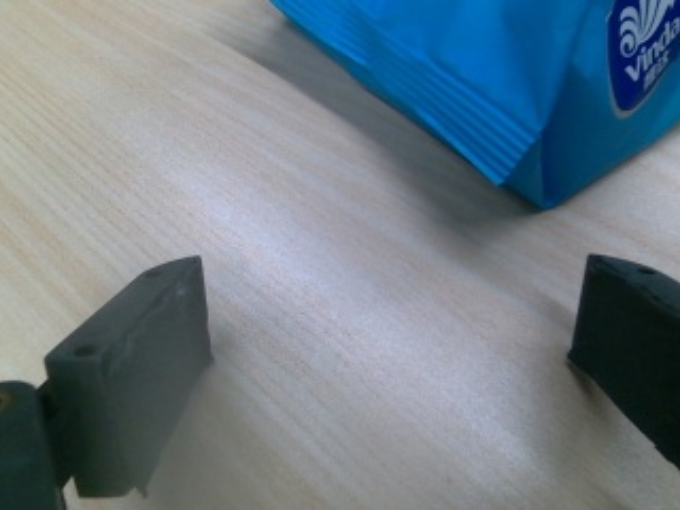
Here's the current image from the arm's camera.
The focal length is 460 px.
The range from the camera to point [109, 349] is 0.061 m.
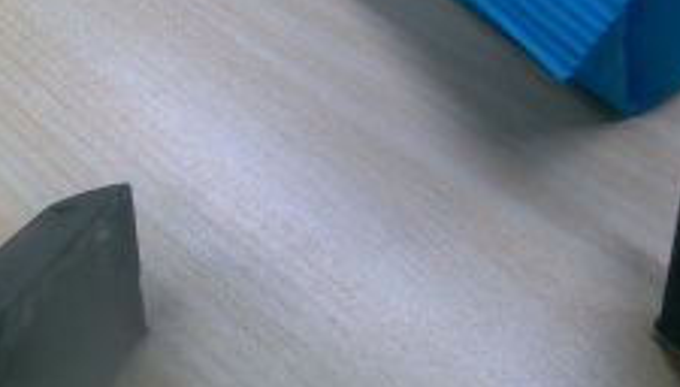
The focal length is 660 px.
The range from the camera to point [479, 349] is 0.101 m.
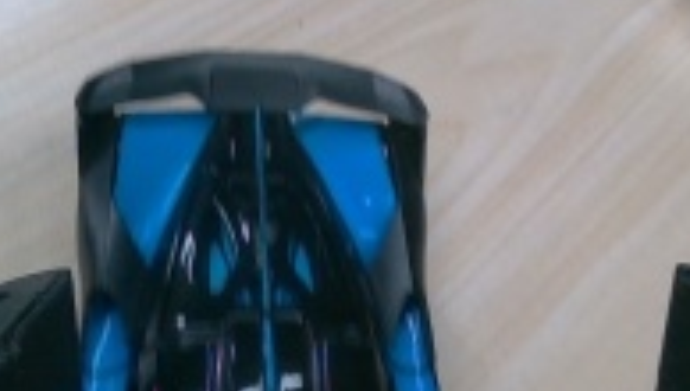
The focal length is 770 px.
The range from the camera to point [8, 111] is 0.179 m.
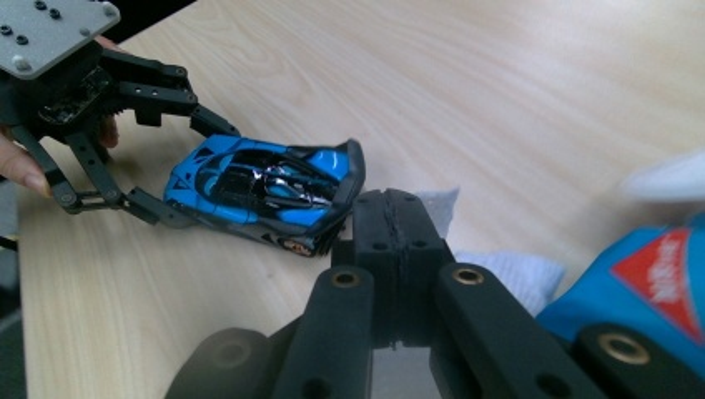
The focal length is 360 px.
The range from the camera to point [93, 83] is 0.225 m.
